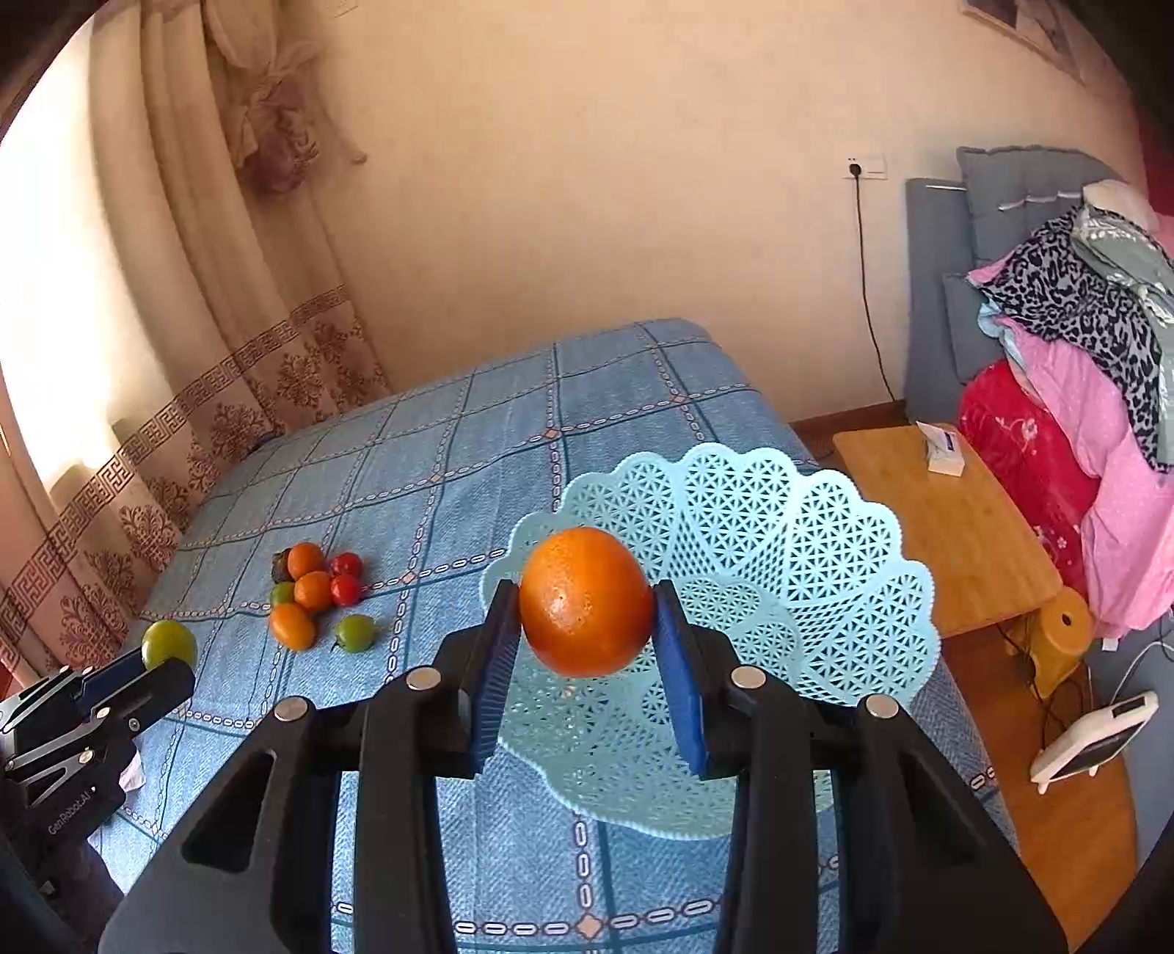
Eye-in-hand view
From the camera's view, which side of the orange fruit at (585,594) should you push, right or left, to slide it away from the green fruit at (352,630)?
Left.
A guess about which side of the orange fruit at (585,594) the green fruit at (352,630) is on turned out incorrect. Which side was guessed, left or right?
Right.
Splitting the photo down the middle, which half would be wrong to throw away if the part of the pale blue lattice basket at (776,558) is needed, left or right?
Right.
